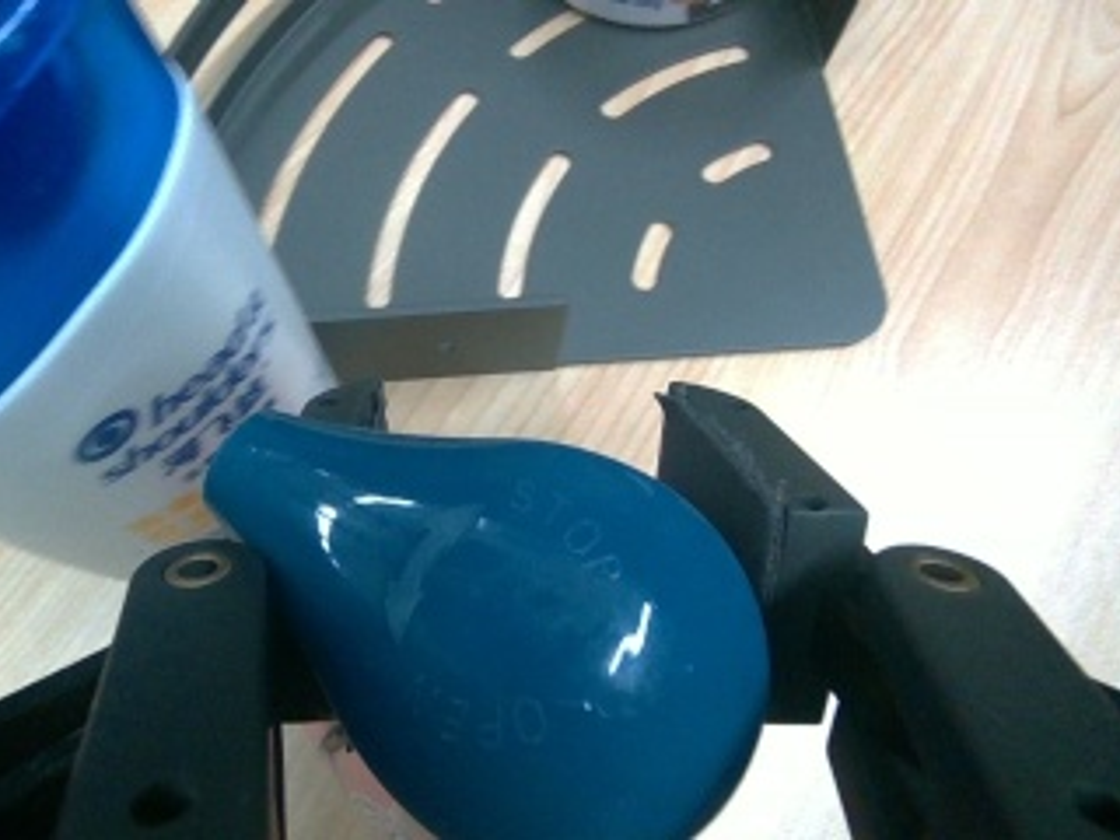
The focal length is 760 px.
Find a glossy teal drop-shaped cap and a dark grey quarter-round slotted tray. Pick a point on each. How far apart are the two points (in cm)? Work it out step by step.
Glossy teal drop-shaped cap: pixel (519, 603), depth ≈ 7.1 cm
Dark grey quarter-round slotted tray: pixel (768, 285), depth ≈ 22.9 cm
Gap across the image ≈ 10.6 cm
Depth gap = 22.9 − 7.1 = 15.8 cm
Straight-line distance = √(gap across the image² + depth gap²) = √(10.6² + 15.8²) = 19.0 cm
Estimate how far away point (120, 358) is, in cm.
8.6
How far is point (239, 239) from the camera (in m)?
0.10
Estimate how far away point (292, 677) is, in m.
0.08
